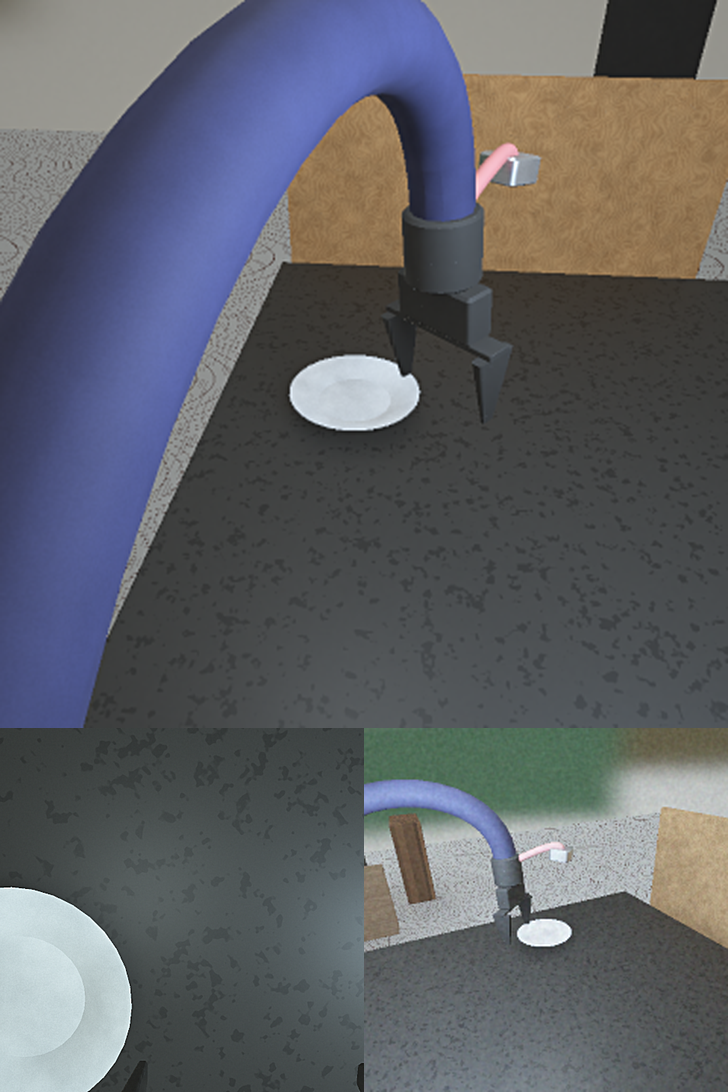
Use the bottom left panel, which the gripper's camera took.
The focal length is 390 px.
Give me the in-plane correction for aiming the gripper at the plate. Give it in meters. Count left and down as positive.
[+0.131, -0.003]
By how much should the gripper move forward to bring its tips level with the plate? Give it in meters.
0.080
